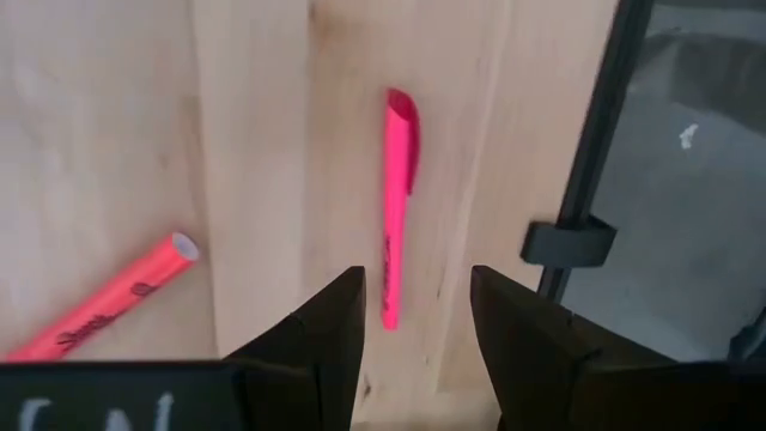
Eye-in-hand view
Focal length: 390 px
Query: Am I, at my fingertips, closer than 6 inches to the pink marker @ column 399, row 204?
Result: yes
